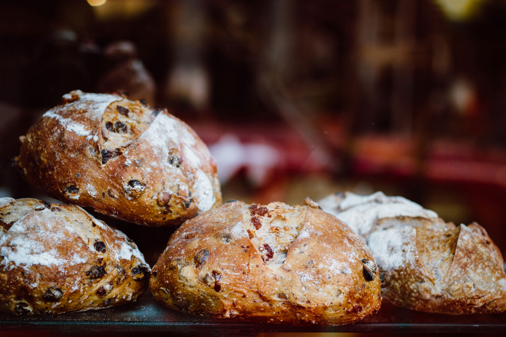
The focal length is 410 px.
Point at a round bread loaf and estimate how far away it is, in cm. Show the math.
Position in the image: (268, 266)
Edges: (157, 262), (378, 274)
Size in the image = sqrt((378 - 157)^2 + (274 - 262)^2) = 221 px
True size ≈ 16.0 cm
Distance from the camera = focal length * true size / size in the image = 410 * 16.0 / 221 = 29.7 cm
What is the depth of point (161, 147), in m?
0.341
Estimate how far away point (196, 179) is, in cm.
35.4
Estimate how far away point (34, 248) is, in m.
0.284
